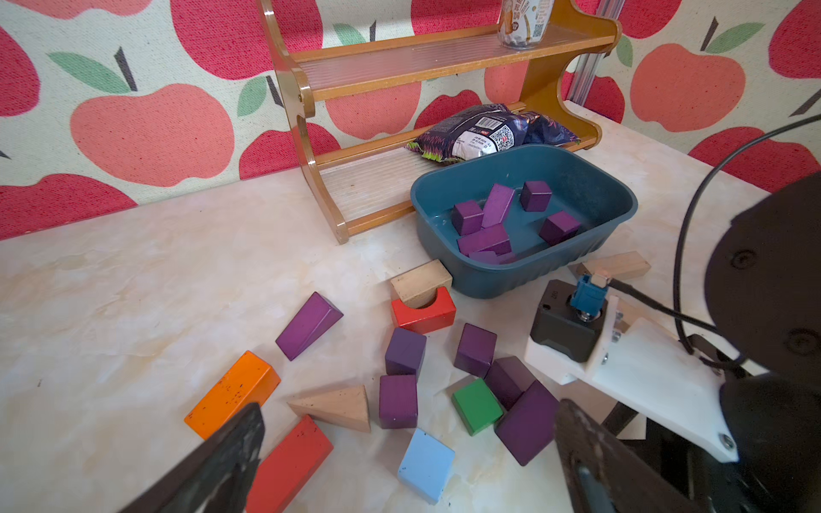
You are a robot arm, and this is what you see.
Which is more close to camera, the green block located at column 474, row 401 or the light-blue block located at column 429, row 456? the light-blue block
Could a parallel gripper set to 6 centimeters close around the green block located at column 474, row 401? yep
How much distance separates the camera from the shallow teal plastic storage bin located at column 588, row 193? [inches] 15 inches
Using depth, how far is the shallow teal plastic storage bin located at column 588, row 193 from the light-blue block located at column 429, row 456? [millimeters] 347 millimeters
